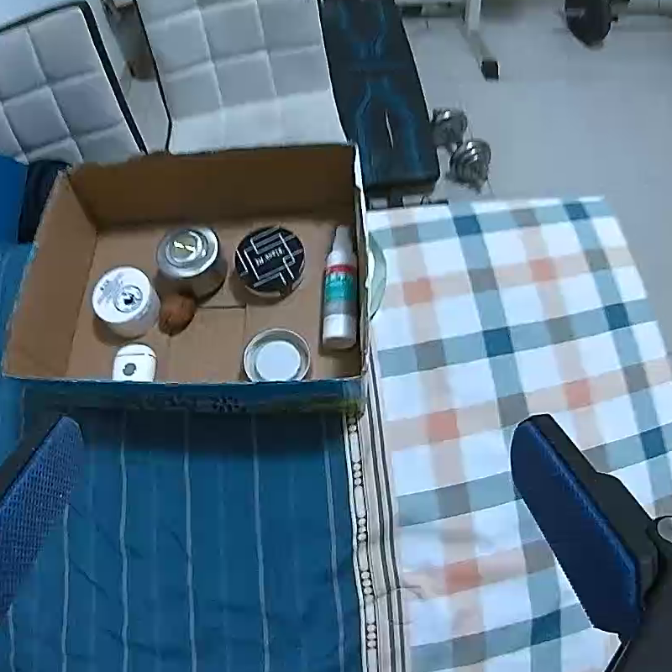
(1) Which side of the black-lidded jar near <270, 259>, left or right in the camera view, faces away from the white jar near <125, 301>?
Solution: Right.
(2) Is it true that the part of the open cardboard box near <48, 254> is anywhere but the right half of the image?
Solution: Yes.
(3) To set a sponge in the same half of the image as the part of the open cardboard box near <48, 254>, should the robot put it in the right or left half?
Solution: Left.
